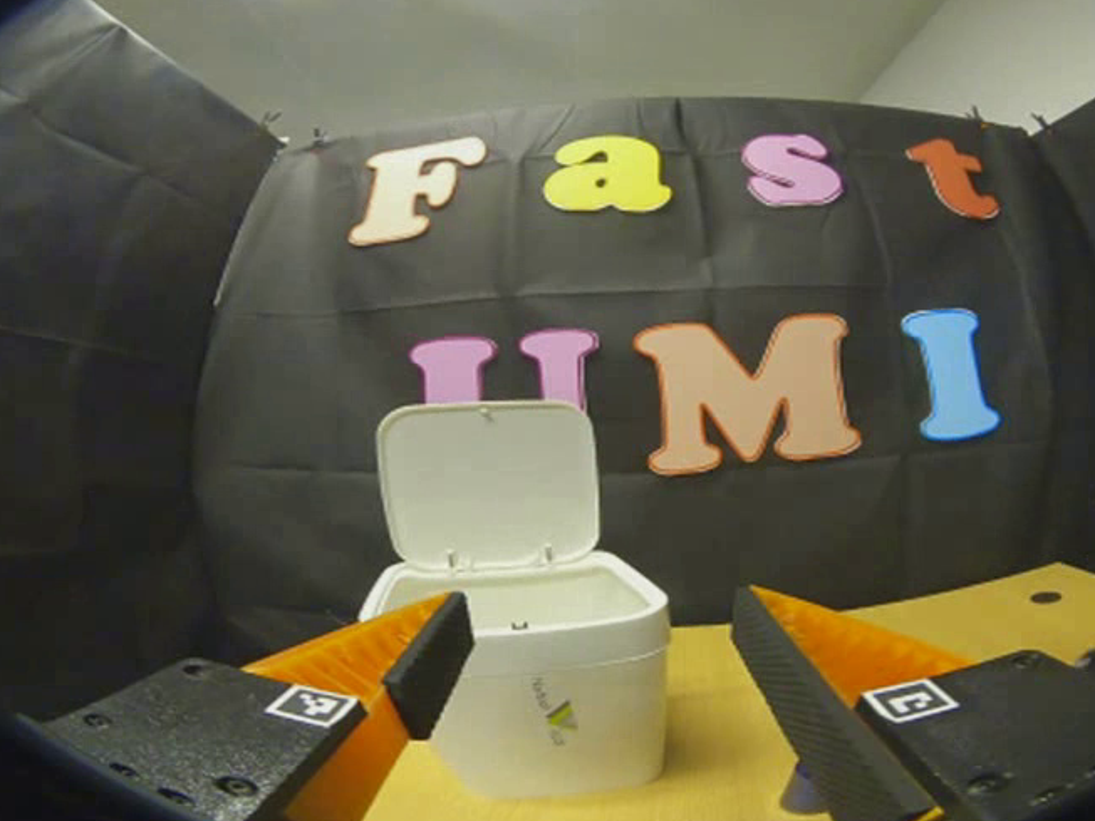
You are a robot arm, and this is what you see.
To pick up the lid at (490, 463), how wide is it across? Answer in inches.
7.7 in, roughly.
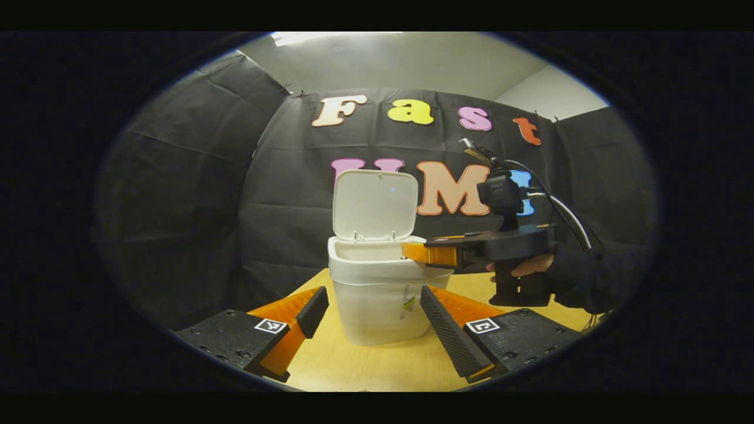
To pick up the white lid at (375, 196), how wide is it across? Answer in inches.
7.8 in, roughly.
